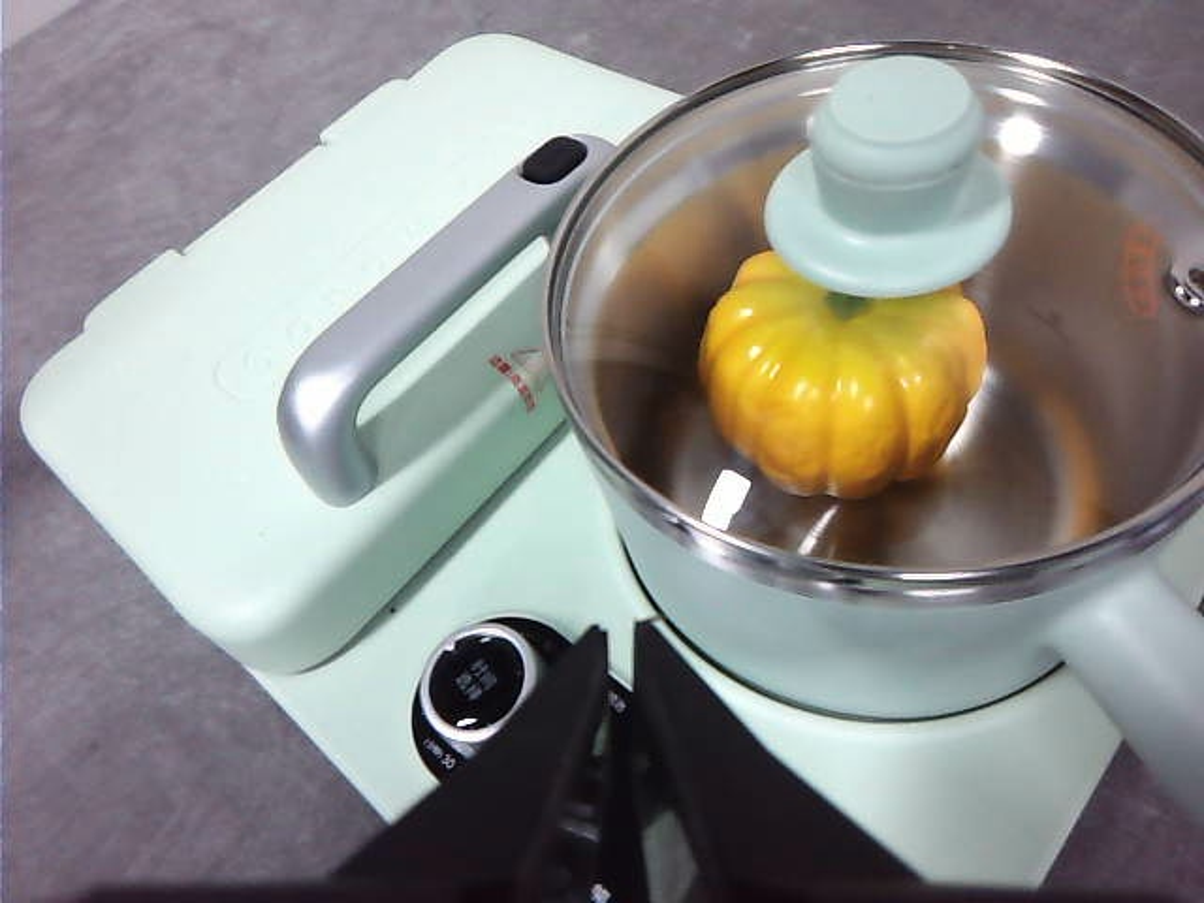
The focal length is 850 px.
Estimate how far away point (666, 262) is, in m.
0.243
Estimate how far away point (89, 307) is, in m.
0.469
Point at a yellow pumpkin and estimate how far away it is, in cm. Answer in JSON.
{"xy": [841, 394], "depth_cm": 22.7}
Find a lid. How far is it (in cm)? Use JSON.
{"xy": [1067, 469], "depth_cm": 22.2}
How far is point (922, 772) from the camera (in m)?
0.217
